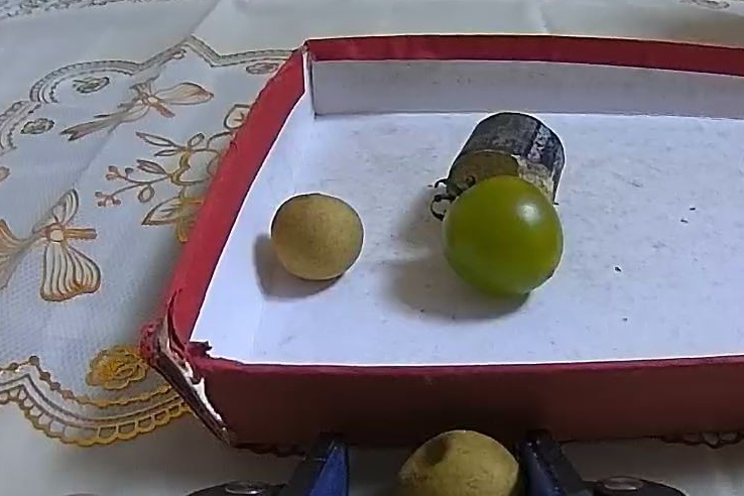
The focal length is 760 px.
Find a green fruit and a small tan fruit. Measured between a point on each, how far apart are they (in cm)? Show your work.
Green fruit: pixel (503, 231), depth ≈ 20.8 cm
Small tan fruit: pixel (314, 231), depth ≈ 21.6 cm
Offset across the image ≈ 5.4 cm
Depth offset = 21.6 - 20.8 = 0.8 cm
Straight-line distance = √(offset across the image² + depth offset²) = √(5.4² + 0.8²) = 5.5 cm
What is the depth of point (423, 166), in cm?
28.7
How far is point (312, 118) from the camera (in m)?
0.313
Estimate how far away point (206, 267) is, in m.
0.193
